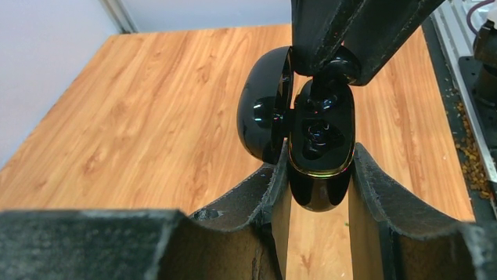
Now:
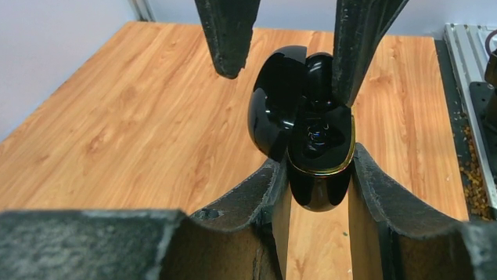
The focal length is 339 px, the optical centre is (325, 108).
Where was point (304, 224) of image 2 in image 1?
[306, 220]
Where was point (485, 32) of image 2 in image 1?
[470, 4]
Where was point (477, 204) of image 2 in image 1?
[476, 179]
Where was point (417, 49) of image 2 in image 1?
hidden
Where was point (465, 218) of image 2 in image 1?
[465, 197]
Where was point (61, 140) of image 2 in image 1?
[57, 164]
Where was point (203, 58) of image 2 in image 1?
[189, 64]
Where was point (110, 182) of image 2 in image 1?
[111, 200]
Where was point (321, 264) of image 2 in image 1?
[326, 257]
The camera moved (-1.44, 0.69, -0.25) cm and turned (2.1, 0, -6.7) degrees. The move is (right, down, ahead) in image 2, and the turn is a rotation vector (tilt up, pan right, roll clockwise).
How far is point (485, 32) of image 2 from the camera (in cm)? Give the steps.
Match in image 1: (470, 4)
Lens distortion: small
Without the rotation = (470, 4) rotated by (-2.1, 0, 6.7) degrees = (479, 35)
Disparity in x = 479 - 485 = -6 px, too small to triangulate
Depth ≈ 74.2 cm
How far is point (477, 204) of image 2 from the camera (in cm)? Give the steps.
Match in image 1: (476, 179)
Lens distortion: small
Without the rotation = (476, 179) rotated by (-2.1, 0, 6.7) degrees = (467, 209)
Disparity in x = 467 - 477 = -10 px
Pixels from centre = 467 - 325 = 142 px
Depth = (focal length * move right - pixels from centre * move ahead) / disparity = (339 * (-1.44) - 142 * (-0.25)) / (-10) = (-488.16 - (-35.5)) / (-10) = -452.66 / (-10) = 45.3 cm
